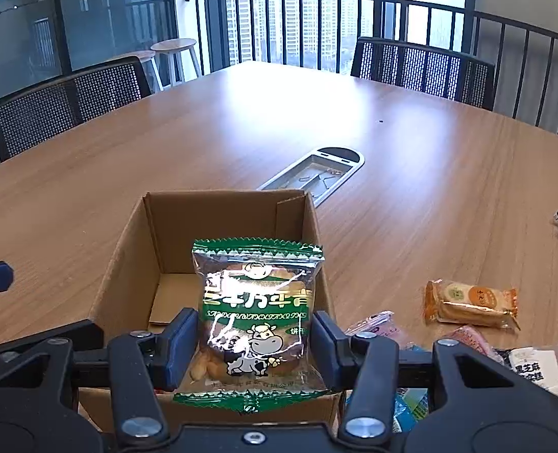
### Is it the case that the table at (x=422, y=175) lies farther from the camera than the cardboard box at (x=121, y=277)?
yes

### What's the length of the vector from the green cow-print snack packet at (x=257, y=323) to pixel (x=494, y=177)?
59.1cm

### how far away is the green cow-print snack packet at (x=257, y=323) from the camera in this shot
13.9cm

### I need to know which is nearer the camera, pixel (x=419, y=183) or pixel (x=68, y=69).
pixel (x=419, y=183)

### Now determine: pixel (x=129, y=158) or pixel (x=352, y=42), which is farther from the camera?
pixel (x=352, y=42)

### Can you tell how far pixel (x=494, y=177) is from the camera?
57.6cm

